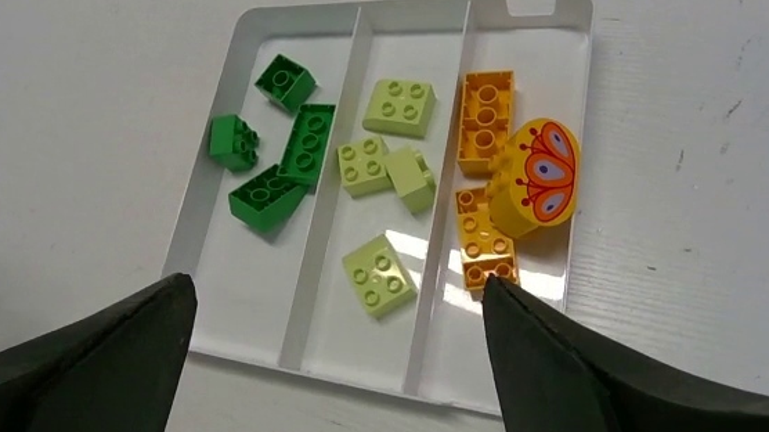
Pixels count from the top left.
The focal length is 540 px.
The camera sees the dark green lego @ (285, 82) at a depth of 0.41 m.
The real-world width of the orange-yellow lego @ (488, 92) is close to 0.03 m.
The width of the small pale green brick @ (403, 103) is 0.04 m.
